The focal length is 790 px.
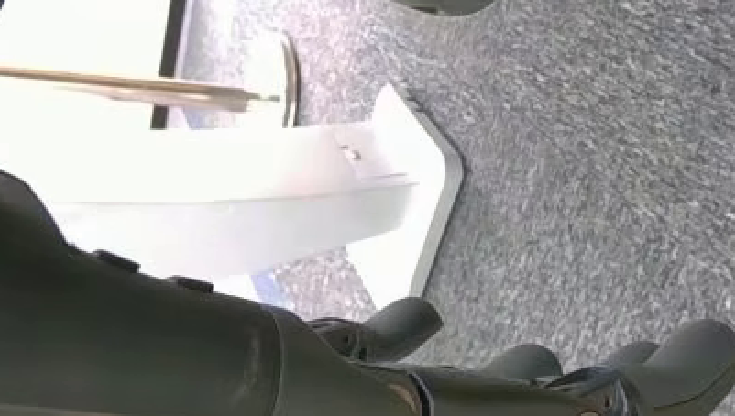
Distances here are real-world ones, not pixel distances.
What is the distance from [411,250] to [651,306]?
1.447 ft

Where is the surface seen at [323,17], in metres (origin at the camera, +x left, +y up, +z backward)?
(0.081, 0.374, -1.564)

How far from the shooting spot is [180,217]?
1.017 meters

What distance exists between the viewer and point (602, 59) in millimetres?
803

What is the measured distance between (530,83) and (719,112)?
0.297m

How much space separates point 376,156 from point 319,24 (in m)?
0.543

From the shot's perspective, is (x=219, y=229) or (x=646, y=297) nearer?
(x=646, y=297)

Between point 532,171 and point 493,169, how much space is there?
81 mm

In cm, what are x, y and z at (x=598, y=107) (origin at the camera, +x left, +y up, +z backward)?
(-24.5, 10.7, -80.7)

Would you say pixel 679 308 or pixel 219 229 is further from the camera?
pixel 219 229

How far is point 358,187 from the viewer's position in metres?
1.070

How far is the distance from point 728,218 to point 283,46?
1.248 metres

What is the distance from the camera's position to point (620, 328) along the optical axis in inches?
30.39

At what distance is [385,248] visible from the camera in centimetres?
118.5

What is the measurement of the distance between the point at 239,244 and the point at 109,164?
18.5 centimetres

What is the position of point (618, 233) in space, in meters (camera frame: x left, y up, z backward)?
(-0.256, -0.027, -0.777)

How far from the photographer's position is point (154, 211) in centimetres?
100.2

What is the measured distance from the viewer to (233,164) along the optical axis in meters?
1.079

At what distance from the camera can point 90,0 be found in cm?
238.9

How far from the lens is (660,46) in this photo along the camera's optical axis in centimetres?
72.3
